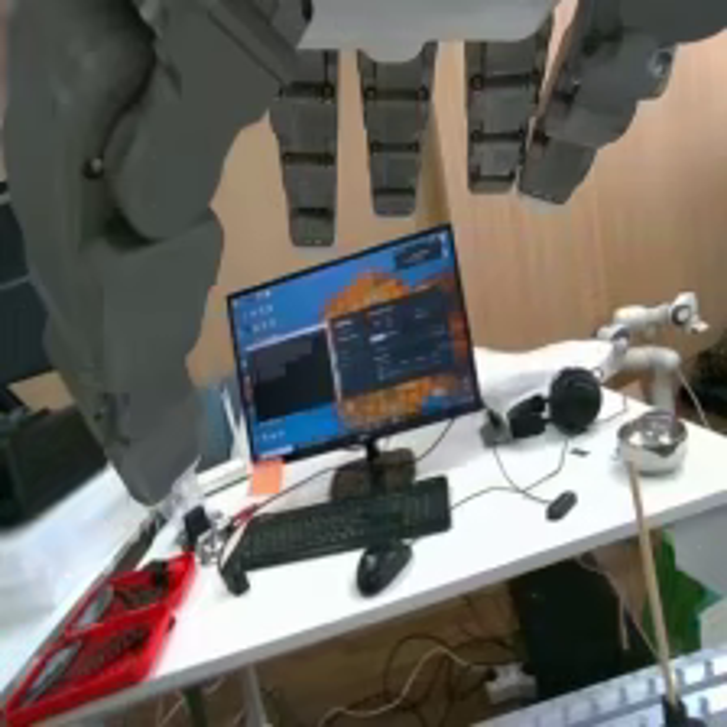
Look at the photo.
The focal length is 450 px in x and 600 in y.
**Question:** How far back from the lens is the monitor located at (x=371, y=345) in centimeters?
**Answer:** 101.6

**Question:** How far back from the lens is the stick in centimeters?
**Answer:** 28.7

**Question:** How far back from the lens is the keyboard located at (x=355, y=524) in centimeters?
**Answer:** 85.7

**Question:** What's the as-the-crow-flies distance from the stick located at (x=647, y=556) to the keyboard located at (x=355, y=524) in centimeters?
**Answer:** 62.2

